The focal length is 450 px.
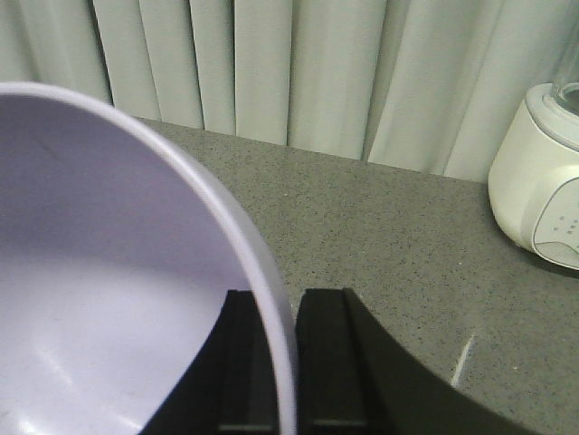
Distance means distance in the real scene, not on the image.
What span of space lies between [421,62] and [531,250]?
11.68 inches

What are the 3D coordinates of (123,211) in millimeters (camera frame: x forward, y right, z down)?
(139, -51, 2)

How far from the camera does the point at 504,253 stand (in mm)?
603

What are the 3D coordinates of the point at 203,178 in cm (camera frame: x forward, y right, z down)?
(9.5, -1.8, -0.6)

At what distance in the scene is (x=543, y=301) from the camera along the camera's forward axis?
541mm

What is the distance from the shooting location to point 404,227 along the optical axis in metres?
0.633

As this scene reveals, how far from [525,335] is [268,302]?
508 mm

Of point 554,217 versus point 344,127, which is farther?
point 344,127

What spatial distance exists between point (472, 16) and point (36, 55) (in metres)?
0.762

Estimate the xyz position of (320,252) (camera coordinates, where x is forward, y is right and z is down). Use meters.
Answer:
(0.582, 0.041, 0.061)

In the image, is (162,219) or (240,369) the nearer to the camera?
(240,369)

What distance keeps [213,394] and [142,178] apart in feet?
0.233

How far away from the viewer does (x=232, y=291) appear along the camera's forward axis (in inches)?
4.21

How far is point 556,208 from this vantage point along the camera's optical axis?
1.710ft

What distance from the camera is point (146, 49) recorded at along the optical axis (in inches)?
29.28

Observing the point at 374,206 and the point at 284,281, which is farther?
the point at 374,206

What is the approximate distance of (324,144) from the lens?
2.523 ft

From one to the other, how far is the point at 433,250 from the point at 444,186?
16.0cm

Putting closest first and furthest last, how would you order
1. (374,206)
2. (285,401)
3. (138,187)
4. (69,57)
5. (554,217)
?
1. (285,401)
2. (138,187)
3. (554,217)
4. (374,206)
5. (69,57)

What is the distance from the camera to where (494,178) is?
0.646m

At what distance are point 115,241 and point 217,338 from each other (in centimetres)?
7.4

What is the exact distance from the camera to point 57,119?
110 millimetres

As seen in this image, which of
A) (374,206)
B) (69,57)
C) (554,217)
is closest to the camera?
(554,217)
